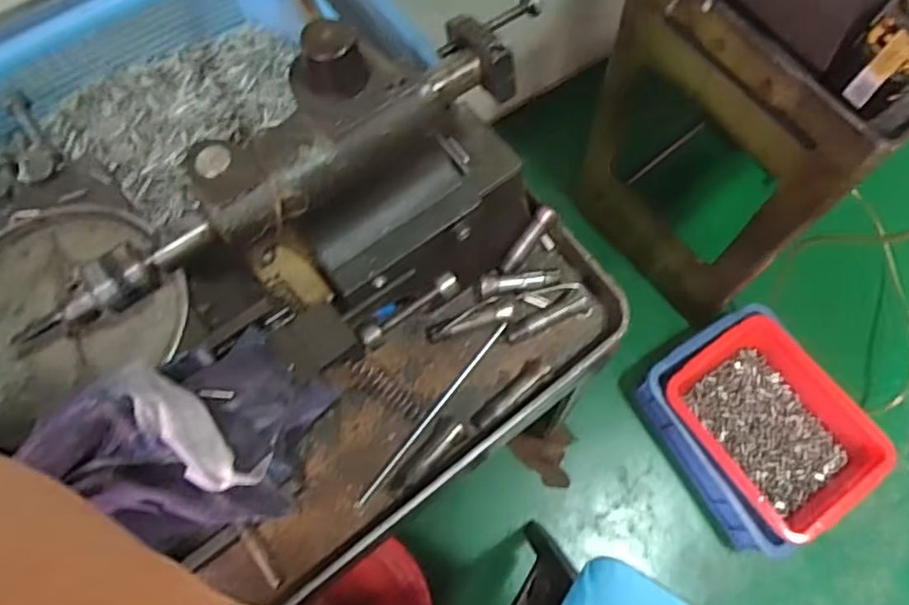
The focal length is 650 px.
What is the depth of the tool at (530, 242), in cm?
60.4
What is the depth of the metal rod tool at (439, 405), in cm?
56.1
